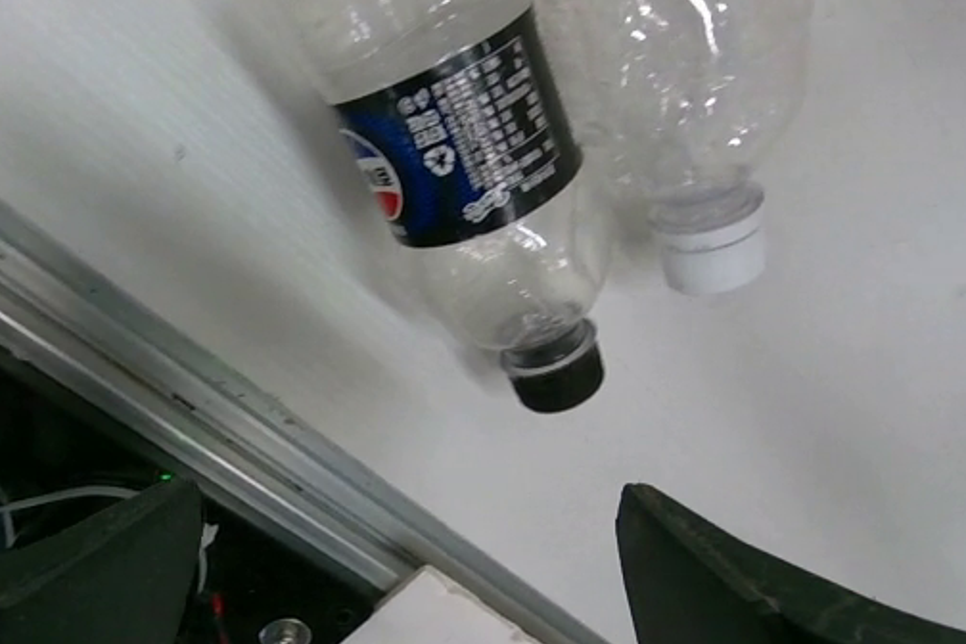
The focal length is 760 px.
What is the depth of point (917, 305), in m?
0.28
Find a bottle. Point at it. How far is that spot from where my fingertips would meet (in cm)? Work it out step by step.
Where the fingertips would meet: at (404, 498), depth ≈ 14.9 cm
Bottle: at (418, 41), depth ≈ 16.6 cm
Ahead = object depth − fingertip depth = 16.6 − 14.9 = 1.7 cm
Right of the fingertips ≈ 0.2 cm
Down from the fingertips ≈ -9.9 cm
Total distance = √(ahead² + right² + down²) = √(1.7² + 0.2² + (-9.9)²) = 10.0 cm
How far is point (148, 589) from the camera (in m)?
0.12
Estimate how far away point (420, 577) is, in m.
0.30
